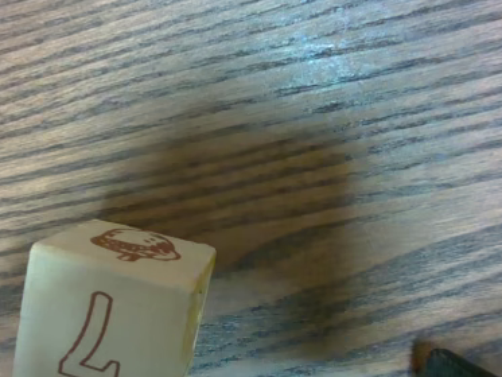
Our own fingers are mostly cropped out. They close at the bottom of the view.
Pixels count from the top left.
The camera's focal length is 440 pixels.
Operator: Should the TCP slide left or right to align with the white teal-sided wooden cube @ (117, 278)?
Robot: left
